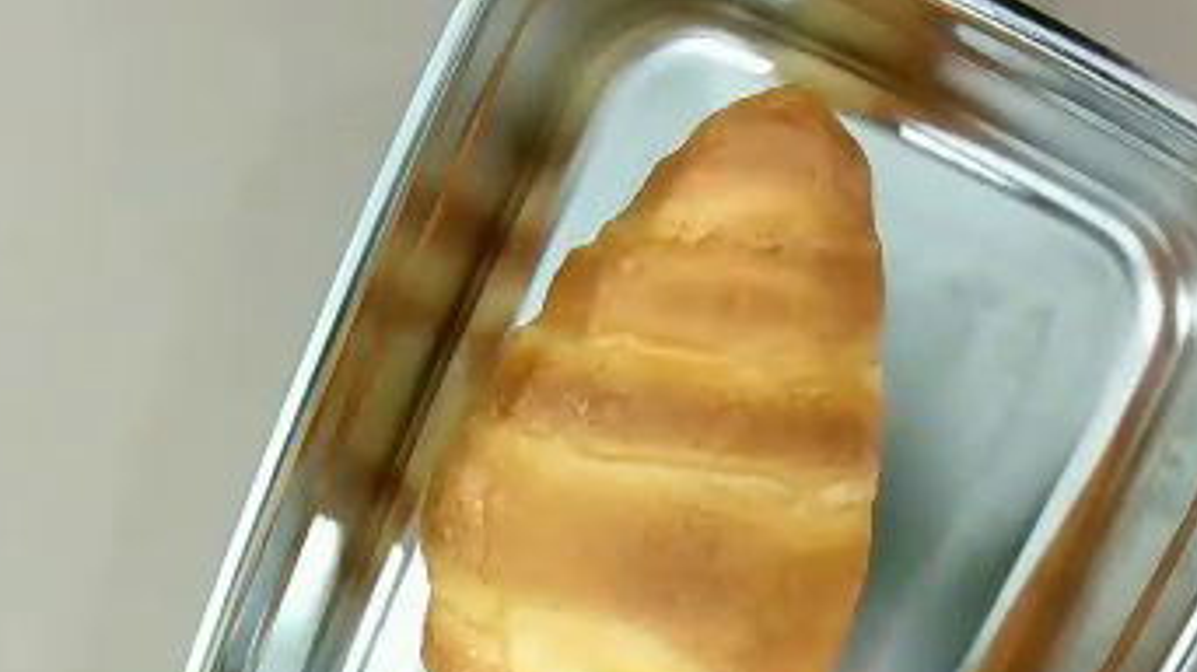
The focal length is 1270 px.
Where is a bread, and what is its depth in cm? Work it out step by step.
Location: (649, 495)
Endpoints: (469, 412), (851, 609)
Size in the image = sqrt((851 - 469)^2 + (609 - 412)^2) = 430 px
True size ≈ 6.4 cm
Distance from the camera = focal length * true size / size in the image = 1270 * 6.4 / 430 = 18.9 cm
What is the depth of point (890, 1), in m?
0.155
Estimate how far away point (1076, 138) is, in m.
0.171
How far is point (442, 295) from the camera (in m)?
0.200
